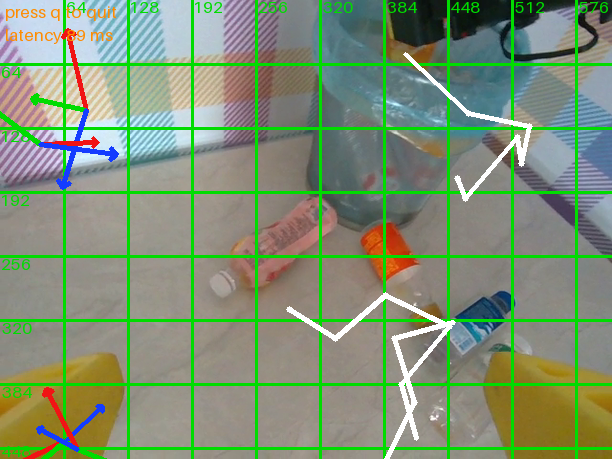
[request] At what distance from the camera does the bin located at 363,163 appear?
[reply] approximately 49.9cm
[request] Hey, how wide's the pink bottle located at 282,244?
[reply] approximately 6.0cm
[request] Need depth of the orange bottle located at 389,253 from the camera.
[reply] approximately 52.5cm
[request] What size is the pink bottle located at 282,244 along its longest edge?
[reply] approximately 20.7cm
